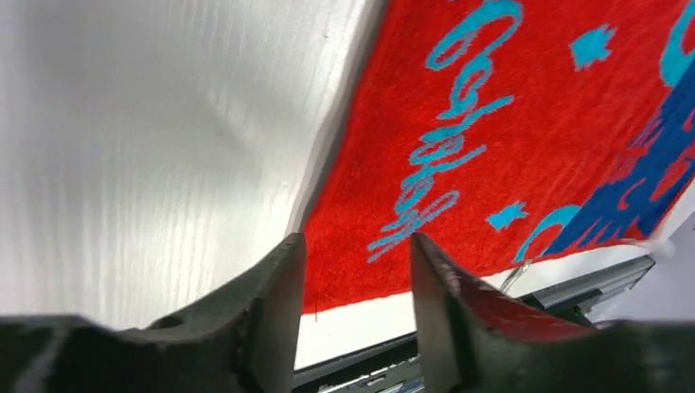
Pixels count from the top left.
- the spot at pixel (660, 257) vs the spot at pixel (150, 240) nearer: The spot at pixel (150, 240).
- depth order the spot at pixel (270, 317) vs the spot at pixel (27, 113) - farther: The spot at pixel (27, 113).
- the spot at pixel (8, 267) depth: 13.0 centimetres.
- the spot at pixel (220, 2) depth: 11.2 centimetres.
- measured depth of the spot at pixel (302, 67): 13.7 centimetres.
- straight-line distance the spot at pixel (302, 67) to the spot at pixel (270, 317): 8.7 centimetres.
